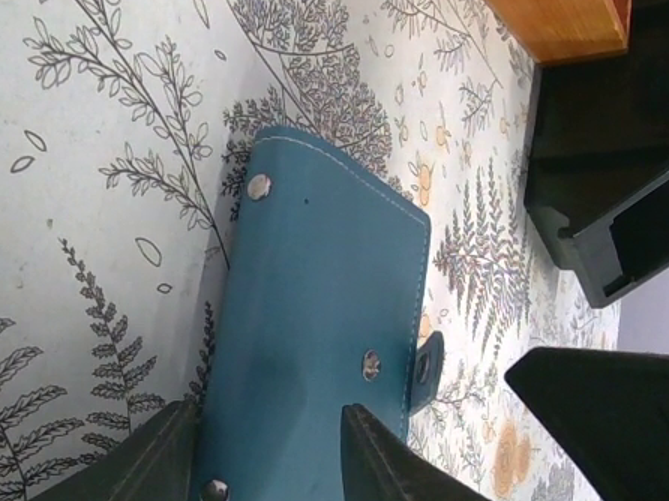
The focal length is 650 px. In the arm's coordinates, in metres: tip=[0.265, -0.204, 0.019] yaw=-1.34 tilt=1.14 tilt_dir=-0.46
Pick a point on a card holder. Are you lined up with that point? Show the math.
Card holder: at (318, 354)
Spot straight below the gripper: (261, 415)
Offset right in the picture ≈ 0.021 m
Offset up in the picture ≈ 0.012 m
Picture right, in the arm's axes = (cos(yaw), sin(yaw)) = (cos(-1.34), sin(-1.34)) = (0.229, -0.973)
Picture up, in the arm's axes = (-sin(yaw), cos(yaw)) = (0.973, 0.229)
Move = offset right × picture right + offset up × picture up = 0.021 × (0.229, -0.973) + 0.012 × (0.973, 0.229) = (0.016, -0.018) m
Goal = tip + move = (0.265, -0.204) + (0.016, -0.018) = (0.281, -0.222) m
Distance to move = √(0.016² + (-0.018)²) = 0.024 m
Lined up (within 0.02 m)? 0.024 ≥ 0.02, so no
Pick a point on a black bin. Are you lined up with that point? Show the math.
Black bin: at (615, 126)
Spot straight below the gripper: (261, 415)
Offset right in the picture ≈ 0.280 m
Offset up in the picture ≈ 0.114 m
Picture right, in the arm's axes = (cos(yaw), sin(yaw)) = (cos(-1.34), sin(-1.34)) = (0.229, -0.973)
Picture up, in the arm's axes = (-sin(yaw), cos(yaw)) = (0.973, 0.229)
Move = offset right × picture right + offset up × picture up = 0.280 × (0.229, -0.973) + 0.114 × (0.973, 0.229) = (0.175, -0.246) m
Goal = tip + move = (0.265, -0.204) + (0.175, -0.246) = (0.440, -0.450) m
Distance to move = √(0.175² + (-0.246)²) = 0.302 m
Lined up (within 0.02 m)? 0.302 ≥ 0.02, so no
